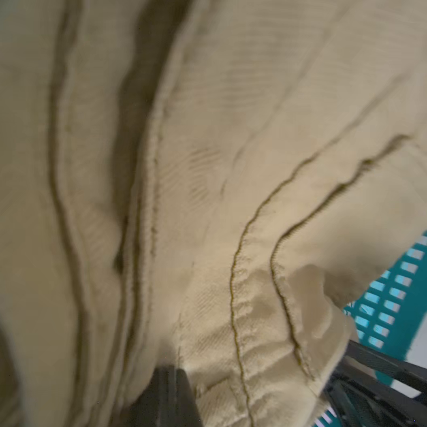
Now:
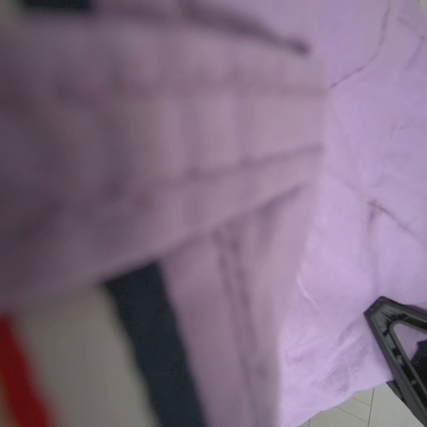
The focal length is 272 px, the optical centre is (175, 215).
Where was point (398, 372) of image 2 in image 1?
moved
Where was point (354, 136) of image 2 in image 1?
out of view
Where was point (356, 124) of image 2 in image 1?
out of view
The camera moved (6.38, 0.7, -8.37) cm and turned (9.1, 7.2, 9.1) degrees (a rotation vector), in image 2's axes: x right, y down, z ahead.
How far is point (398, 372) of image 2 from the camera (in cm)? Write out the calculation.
In image 1: it moved, so can't triangulate
Depth ≈ 19.5 cm
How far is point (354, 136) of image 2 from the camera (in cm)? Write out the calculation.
In image 1: out of view, so can't triangulate
Depth ≈ 12.9 cm
